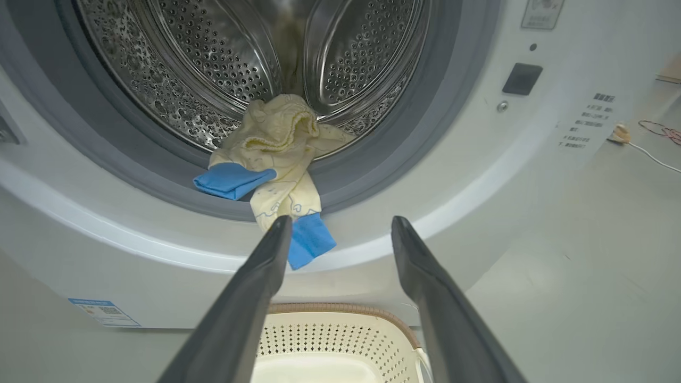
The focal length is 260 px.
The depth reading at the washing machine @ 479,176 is 246 mm.
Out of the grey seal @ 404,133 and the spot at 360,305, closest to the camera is the grey seal @ 404,133.
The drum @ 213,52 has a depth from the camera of 499 mm.
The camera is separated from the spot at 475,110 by 209 mm.
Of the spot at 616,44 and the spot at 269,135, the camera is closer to the spot at 616,44.
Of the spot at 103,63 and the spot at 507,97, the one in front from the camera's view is the spot at 507,97.
